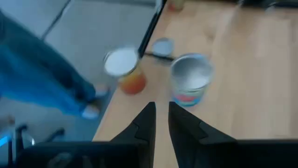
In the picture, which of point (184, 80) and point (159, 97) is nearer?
point (184, 80)

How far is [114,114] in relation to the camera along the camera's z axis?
33.9 cm

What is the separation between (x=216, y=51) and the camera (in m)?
0.538

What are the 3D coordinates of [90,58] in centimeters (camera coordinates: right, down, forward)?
(-64.0, -26.9, 167.7)

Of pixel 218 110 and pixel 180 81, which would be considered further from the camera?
pixel 218 110

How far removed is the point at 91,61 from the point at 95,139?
1468 millimetres

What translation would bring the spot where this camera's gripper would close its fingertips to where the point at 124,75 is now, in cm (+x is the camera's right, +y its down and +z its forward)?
(-5.5, -3.4, 16.9)

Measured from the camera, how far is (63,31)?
1928 mm

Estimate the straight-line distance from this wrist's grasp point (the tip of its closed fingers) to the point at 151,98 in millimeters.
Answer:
233

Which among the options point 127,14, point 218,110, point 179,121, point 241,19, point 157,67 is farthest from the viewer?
point 127,14

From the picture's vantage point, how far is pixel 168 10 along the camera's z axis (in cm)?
65.7

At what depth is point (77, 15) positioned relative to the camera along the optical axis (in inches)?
79.60

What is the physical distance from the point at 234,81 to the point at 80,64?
5.159ft

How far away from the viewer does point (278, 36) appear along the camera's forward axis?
0.525 metres

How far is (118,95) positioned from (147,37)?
0.332 meters

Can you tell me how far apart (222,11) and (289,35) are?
0.793 feet

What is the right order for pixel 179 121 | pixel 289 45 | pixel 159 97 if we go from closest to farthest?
pixel 179 121 < pixel 159 97 < pixel 289 45

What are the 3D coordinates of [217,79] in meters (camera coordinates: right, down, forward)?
(0.226, -0.014, 0.495)

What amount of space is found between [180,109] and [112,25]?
1.939 m

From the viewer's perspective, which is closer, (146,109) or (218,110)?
(146,109)

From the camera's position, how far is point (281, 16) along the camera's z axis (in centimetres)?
55.7

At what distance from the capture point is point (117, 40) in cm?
172.0

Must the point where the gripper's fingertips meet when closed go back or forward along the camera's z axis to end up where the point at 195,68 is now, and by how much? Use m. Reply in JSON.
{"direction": "forward", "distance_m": 0.146}

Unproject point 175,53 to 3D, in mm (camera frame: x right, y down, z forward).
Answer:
(98, -110, 561)

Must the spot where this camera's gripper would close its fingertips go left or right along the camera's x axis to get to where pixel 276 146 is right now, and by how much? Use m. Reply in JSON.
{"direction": "right", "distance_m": 0.019}

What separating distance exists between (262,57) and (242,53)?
0.061 metres

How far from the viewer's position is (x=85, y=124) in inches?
54.15
